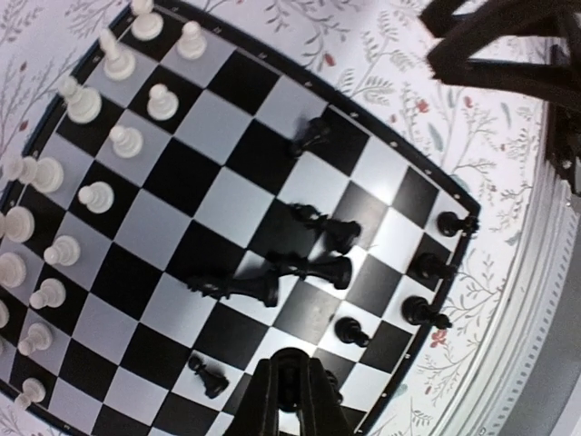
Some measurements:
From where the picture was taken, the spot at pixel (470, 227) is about 168 millimeters away.
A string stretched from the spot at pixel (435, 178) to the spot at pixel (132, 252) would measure 191 millimeters.
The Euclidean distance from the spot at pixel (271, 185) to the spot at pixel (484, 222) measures 186 millimeters.
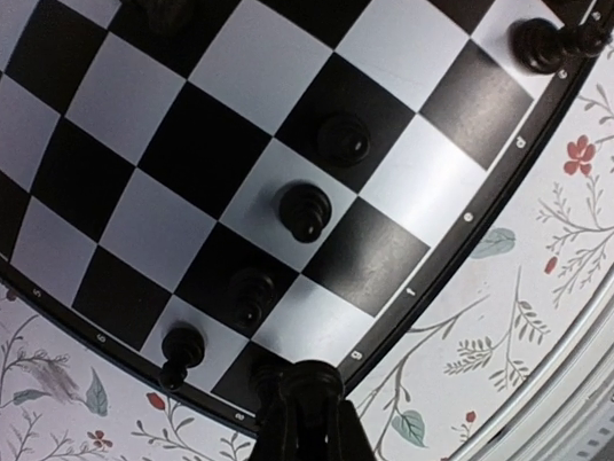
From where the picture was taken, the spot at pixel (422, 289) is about 131 millimeters away.
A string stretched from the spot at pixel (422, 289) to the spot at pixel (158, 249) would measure 90 millimeters.
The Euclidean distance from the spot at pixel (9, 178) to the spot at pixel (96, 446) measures 152 millimeters.
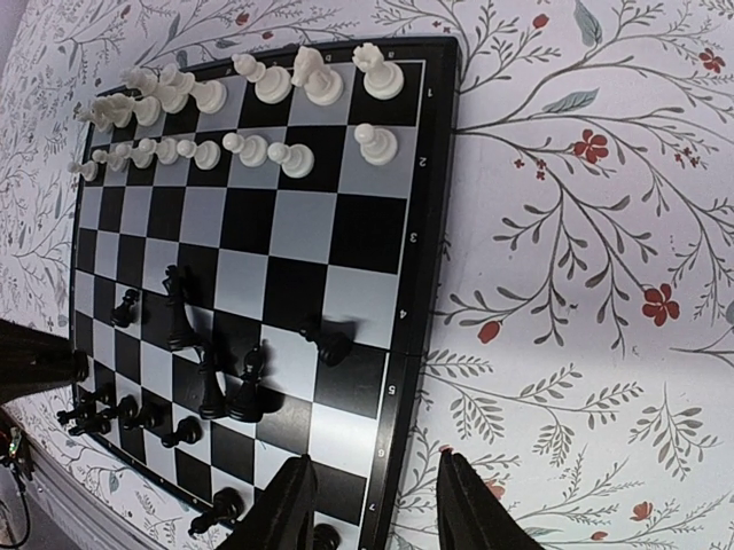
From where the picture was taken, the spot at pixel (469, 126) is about 165 millimeters away.
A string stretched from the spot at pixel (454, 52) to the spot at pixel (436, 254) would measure 91 millimeters.
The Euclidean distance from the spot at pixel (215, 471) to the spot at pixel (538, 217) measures 219 millimeters.
